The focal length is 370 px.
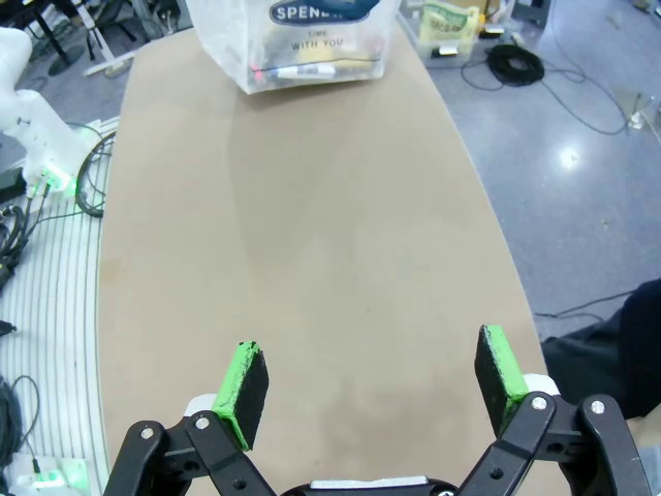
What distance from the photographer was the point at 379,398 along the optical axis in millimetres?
415

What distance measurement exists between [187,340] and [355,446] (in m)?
0.251

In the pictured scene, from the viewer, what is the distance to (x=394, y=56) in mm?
635

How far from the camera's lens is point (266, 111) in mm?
596

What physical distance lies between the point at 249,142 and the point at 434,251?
0.333 meters

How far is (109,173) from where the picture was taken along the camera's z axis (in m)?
0.575

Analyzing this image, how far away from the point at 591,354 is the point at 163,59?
3.655 feet

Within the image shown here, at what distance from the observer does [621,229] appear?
1.444m

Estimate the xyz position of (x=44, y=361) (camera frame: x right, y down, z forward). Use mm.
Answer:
(-600, 224, 595)

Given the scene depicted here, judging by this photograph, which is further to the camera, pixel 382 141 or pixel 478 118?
pixel 478 118

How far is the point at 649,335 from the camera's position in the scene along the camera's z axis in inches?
18.24

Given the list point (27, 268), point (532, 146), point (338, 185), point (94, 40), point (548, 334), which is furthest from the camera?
point (94, 40)

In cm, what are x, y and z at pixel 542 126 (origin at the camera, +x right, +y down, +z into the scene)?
(111.3, -67.3, 167.1)

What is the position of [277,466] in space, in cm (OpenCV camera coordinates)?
(-6.4, 25.0, 38.9)

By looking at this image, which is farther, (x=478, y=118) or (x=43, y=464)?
(x=478, y=118)

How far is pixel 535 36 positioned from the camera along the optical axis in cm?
196.6

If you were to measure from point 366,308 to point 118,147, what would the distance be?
531mm

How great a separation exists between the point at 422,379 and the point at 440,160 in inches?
12.49

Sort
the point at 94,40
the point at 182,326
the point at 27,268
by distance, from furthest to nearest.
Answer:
the point at 94,40 > the point at 27,268 > the point at 182,326

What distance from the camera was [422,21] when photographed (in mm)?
1606

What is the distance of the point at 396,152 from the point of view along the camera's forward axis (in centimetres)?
54.6

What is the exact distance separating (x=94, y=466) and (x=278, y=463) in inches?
16.67
